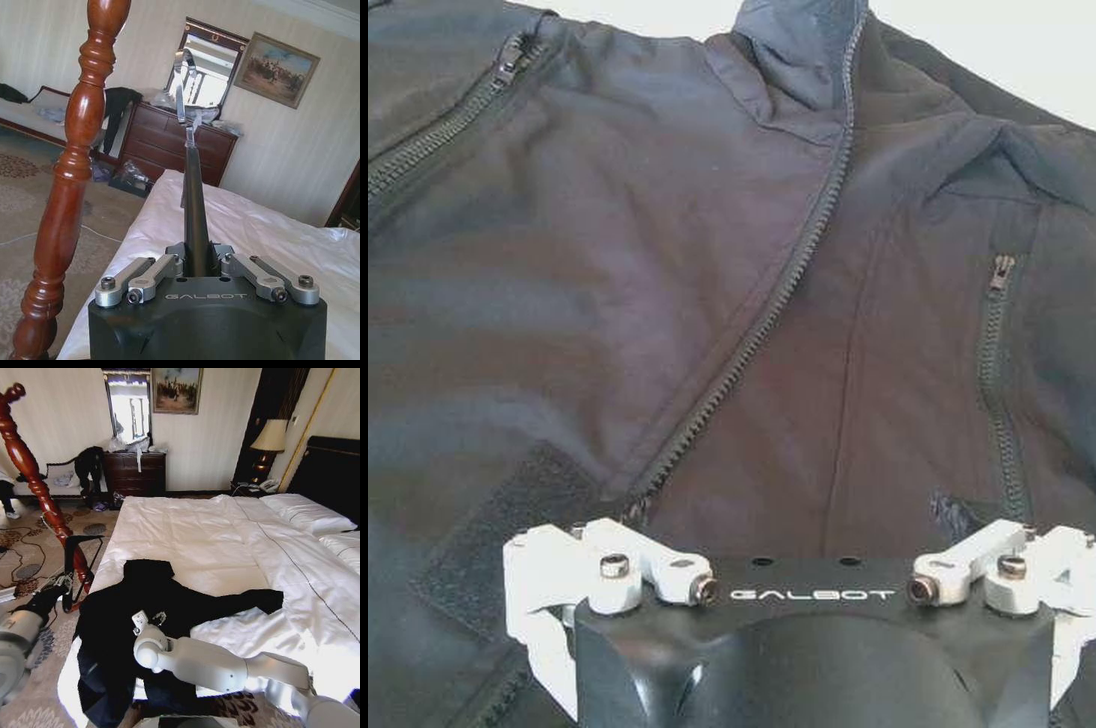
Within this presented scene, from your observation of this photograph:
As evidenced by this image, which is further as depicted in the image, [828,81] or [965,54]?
[965,54]

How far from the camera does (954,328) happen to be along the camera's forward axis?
30.3 cm

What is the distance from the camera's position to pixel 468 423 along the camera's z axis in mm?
222

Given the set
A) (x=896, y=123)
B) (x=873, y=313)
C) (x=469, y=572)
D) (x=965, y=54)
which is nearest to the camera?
(x=469, y=572)

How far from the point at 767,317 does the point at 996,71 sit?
0.407m

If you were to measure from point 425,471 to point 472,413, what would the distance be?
1.00 inches

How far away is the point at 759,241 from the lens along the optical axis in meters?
0.292

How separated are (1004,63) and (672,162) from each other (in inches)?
15.48

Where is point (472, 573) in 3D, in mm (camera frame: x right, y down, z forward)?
(-84, 68, 196)

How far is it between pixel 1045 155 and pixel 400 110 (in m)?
0.342

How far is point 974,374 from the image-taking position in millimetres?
293

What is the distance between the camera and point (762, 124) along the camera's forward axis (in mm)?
325

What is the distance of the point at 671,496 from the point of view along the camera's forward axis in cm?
22.5

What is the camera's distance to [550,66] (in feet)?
1.032

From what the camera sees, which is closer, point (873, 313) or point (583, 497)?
point (583, 497)

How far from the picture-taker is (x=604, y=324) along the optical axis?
252 millimetres

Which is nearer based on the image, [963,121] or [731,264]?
[731,264]

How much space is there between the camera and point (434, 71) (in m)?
0.310

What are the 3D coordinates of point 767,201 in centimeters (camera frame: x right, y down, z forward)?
(1.8, -8.2, 30.1)

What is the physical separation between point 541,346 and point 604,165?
0.343ft

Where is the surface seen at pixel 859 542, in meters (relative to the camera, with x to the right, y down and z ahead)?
(0.052, 0.072, 0.236)

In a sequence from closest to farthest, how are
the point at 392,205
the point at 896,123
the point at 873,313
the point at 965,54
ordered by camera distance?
the point at 392,205, the point at 873,313, the point at 896,123, the point at 965,54

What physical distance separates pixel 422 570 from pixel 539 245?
0.452 feet
